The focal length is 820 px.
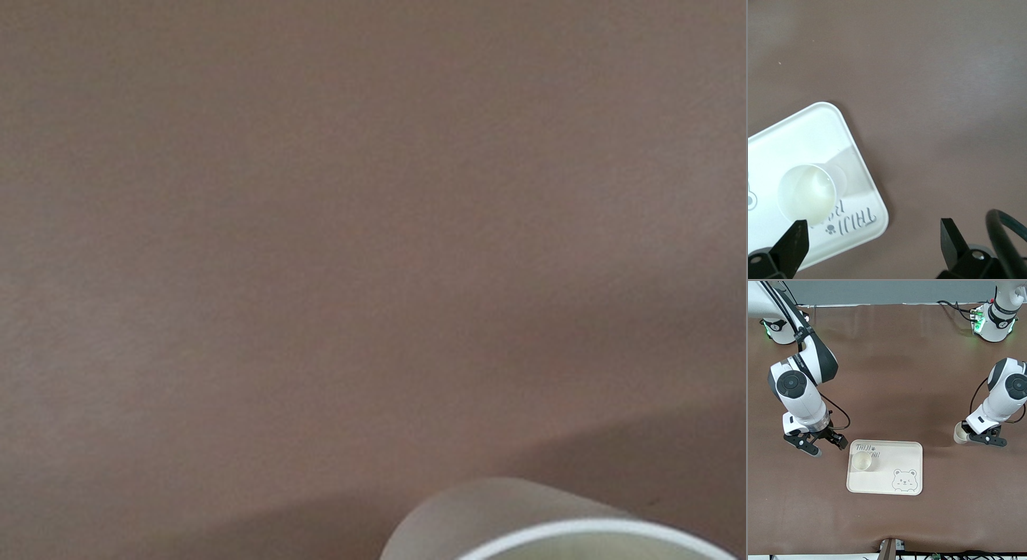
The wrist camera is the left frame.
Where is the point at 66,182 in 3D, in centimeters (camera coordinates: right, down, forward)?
(-9.6, -3.0, 26.8)

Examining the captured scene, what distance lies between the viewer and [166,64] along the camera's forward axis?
0.270 m

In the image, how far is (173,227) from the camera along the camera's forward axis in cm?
26.7

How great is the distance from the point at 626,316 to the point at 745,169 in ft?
0.200

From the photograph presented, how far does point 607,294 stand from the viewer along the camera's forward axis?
26.3cm

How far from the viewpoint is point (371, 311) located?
0.264 m

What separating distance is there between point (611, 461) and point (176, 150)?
0.171 m

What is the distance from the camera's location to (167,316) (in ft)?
0.869

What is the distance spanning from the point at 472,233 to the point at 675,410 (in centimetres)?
8.8

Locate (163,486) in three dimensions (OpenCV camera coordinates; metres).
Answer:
(-0.067, 0.067, 0.261)

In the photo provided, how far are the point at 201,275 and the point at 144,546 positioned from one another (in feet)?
0.293

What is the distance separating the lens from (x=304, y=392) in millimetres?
262

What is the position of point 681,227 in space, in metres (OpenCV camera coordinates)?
(0.100, -0.017, 0.264)

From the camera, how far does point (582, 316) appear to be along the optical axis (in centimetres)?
26.3

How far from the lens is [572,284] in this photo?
10.37 inches

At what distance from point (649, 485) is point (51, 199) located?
0.213 m

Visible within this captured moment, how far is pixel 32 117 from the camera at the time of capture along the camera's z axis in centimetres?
27.0

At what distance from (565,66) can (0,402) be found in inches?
8.26
